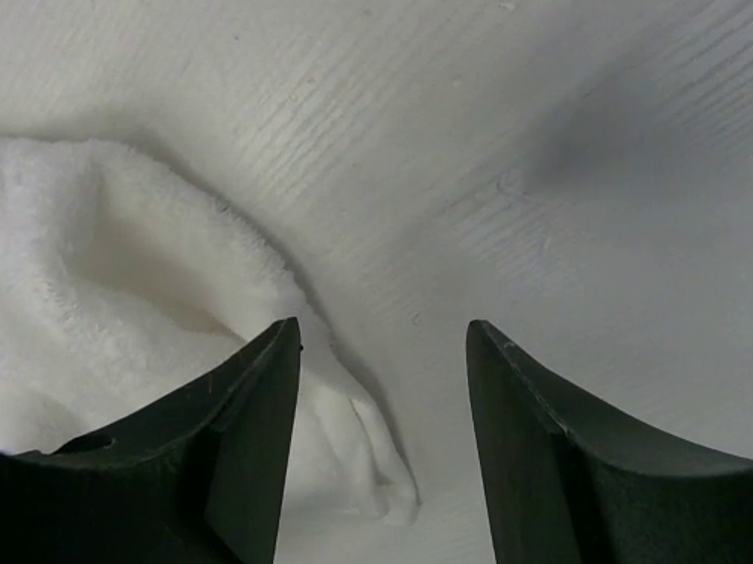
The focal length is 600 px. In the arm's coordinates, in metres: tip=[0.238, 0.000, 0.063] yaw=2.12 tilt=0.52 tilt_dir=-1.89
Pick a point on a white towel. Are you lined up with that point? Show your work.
White towel: pixel (76, 281)
Going straight down, the gripper lands at: (441, 242)
Offset right in the image ≈ -0.114 m
Offset up in the image ≈ -0.014 m
Image right, in the arm's axes = (cos(yaw), sin(yaw)) = (cos(2.12), sin(2.12)) = (-0.522, 0.853)
Image up, in the arm's axes = (-sin(yaw), cos(yaw)) = (-0.853, -0.522)
Move = offset right × image right + offset up × image up = -0.114 × (-0.522, 0.853) + (-0.014) × (-0.853, -0.522) = (0.071, -0.090) m
Goal = tip + move = (0.238, 0.000) + (0.071, -0.090) = (0.309, -0.090) m
Length of the move = √(0.071² + (-0.090)²) = 0.115 m
Lined up (within 0.02 m)? 0.115 ≥ 0.02, so no
